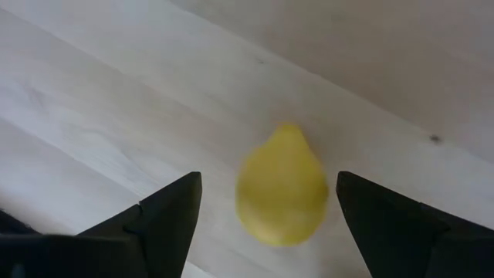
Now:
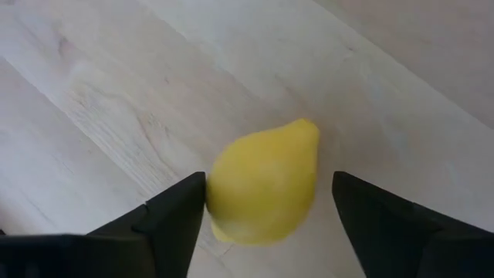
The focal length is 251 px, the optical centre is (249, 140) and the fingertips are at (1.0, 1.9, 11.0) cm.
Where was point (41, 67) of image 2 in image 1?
[25, 115]
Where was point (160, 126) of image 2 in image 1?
[137, 150]
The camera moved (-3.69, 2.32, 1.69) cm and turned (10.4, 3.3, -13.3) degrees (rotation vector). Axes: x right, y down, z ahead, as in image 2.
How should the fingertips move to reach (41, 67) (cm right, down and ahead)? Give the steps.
Same point in image 1: (25, 115)
Lens distortion: small
Without the rotation = (25, 115) rotated by (-10.4, -3.3, 13.3) degrees = (10, 106)
Disparity in y = 106 - 67 = 39 px
Pixels from centre = 106 - 140 = -34 px
Depth = (focal length · move down - pixels from centre · move ahead) / disparity = (251 · 2.32 - (-34) · 1.69) / 39 = (582.32 - (-57.46)) / 39 = 639.78 / 39 = 16.4 cm
Right of the camera ≈ -13.8 cm
Down from the camera ≈ -4.9 cm
Offset = (right, down, depth) - fingertips = (-13.8, -4.9, 16.4) - (1.0, 1.9, 11.0) = (-14.8, -6.8, 5.4) cm
Between the fingers? no
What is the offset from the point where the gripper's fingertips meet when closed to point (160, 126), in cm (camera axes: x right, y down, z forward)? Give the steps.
Same point in image 1: (137, 150)
Lens distortion: small
Without the rotation = (137, 150) rotated by (-10.4, -3.3, 13.3) degrees = (113, 168)
Disparity in x = 113 - 160 = -47 px
Pixels from centre = 113 - 249 = -136 px
Depth = (focal length · move right - pixels from centre · move ahead) / disparity = (251 · (-3.69) - (-136) · 1.69) / (-47) = (-926.19 - (-229.84)) / (-47) = -696.35 / (-47) = 14.8 cm
Right of the camera = (x - centre x) · depth / focal length = (160 - 249) · 14.8 / 251 = -5.2 cm
Down from the camera = (y - centre y) · depth / focal length = (126 - 140) · 14.8 / 251 = -0.8 cm
Offset = (right, down, depth) - fingertips = (-5.2, -0.8, 14.8) - (1.0, 1.9, 11.0) = (-6.2, -2.7, 3.8) cm
Between the fingers? no
